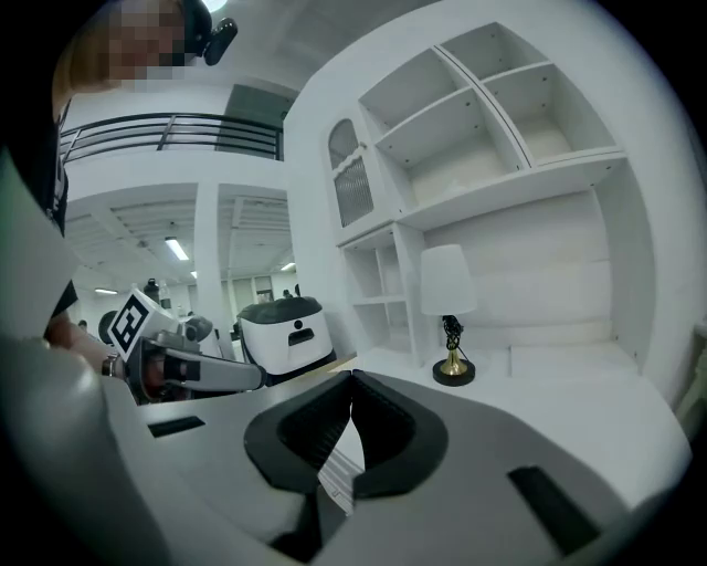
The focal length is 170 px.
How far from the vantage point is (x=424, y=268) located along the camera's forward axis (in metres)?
0.428

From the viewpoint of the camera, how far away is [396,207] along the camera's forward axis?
0.528 meters

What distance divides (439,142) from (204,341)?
4.318ft

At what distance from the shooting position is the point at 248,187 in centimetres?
158.1

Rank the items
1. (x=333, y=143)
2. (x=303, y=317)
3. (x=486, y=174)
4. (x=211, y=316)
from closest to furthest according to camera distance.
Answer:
(x=486, y=174)
(x=333, y=143)
(x=303, y=317)
(x=211, y=316)

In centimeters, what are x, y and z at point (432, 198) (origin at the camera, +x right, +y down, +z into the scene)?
(33.0, -35.4, 62.4)

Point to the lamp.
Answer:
[451, 314]

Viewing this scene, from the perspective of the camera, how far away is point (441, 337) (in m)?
0.652

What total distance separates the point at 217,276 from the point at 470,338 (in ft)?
5.929

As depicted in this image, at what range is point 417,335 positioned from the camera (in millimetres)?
516

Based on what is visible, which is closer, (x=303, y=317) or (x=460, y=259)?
(x=460, y=259)

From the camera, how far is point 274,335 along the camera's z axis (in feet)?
2.759

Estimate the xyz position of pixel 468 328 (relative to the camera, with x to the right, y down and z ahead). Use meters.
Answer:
(0.453, 0.185, 0.573)

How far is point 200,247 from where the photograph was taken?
115.2cm

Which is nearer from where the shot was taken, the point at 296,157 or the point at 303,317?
the point at 303,317

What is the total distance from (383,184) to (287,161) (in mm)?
1964

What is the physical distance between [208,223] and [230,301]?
2831mm

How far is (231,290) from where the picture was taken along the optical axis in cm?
339.9
